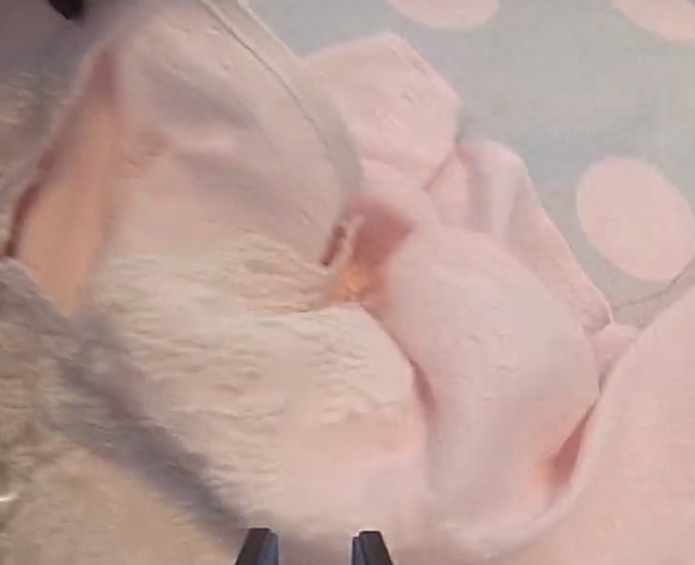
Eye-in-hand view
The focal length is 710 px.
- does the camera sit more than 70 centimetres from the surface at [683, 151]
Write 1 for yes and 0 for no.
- 0
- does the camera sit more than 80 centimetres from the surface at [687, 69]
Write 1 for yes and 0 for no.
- 0
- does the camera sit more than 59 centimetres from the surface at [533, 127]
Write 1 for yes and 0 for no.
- 0
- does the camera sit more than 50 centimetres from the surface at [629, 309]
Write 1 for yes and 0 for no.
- 0
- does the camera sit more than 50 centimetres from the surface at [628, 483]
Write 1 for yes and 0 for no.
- 0
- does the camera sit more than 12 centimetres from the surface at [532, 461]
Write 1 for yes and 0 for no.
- 1
